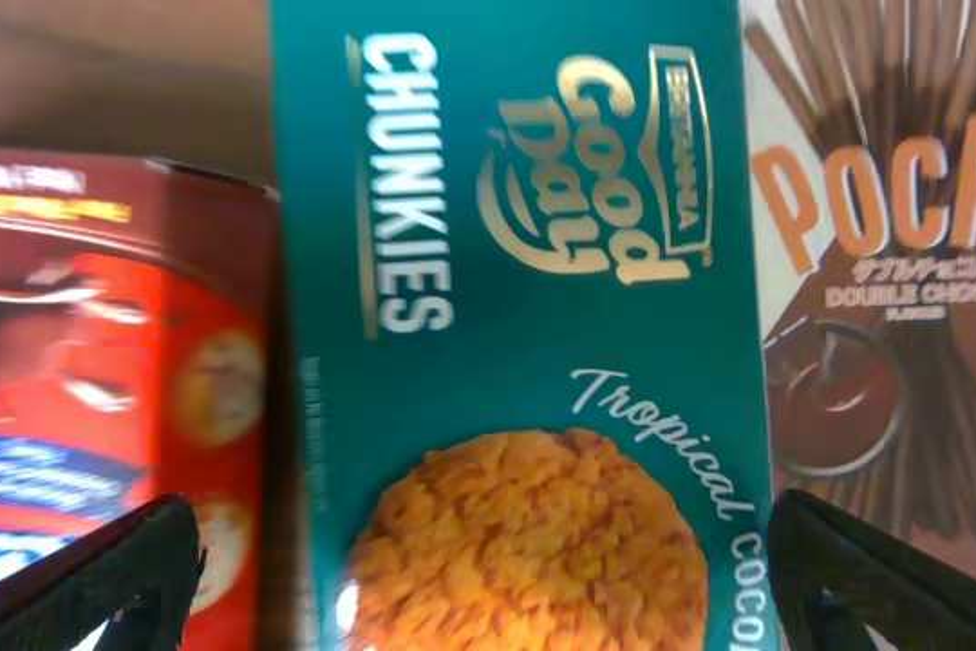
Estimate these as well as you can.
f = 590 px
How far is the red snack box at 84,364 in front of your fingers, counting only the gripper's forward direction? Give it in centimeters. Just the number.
0.8
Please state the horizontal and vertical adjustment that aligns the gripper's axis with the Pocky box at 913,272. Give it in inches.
right: 3.5, then up: 1.2
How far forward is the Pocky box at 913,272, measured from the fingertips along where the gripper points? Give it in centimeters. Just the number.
4.0
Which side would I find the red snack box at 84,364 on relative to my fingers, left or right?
left
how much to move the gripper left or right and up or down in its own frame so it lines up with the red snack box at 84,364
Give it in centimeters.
left: 6.1, then up: 2.7
